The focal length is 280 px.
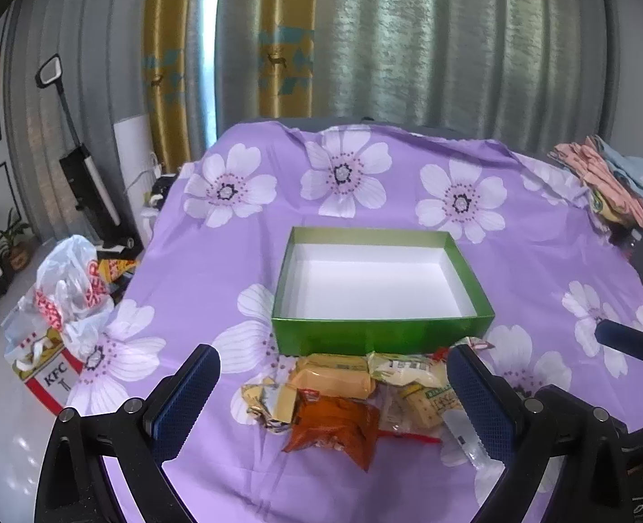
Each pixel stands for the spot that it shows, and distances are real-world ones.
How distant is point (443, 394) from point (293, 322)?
0.179 m

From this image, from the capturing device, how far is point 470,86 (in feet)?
2.635

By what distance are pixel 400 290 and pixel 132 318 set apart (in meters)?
0.427

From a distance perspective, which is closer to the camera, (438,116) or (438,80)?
(438,80)

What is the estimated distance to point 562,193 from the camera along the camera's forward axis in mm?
494

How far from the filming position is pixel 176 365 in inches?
11.80

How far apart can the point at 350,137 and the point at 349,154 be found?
0.042 meters

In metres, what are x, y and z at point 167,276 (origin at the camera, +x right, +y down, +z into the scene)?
(-0.271, 0.026, 0.434)

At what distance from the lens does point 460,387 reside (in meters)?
0.089

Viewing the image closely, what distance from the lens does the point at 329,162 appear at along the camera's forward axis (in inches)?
23.80

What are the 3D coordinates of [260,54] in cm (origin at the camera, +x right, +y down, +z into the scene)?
(-24.0, -77.8, 81.9)

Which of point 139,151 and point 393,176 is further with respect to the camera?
point 139,151

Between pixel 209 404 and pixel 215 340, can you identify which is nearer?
pixel 209 404

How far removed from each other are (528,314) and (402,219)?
35.4 centimetres

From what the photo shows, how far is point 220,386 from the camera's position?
28.6 centimetres

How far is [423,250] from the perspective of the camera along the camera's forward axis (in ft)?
1.506

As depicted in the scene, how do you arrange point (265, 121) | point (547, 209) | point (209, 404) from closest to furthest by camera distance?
point (209, 404), point (547, 209), point (265, 121)

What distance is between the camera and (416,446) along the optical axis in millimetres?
226

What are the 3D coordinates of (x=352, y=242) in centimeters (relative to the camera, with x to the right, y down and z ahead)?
(5.1, -3.1, 45.5)

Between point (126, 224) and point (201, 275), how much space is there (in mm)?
1096

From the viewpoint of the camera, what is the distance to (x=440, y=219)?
599mm

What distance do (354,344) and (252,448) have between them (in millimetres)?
165

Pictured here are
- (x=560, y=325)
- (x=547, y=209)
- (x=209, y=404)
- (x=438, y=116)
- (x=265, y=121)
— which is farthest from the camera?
(x=438, y=116)
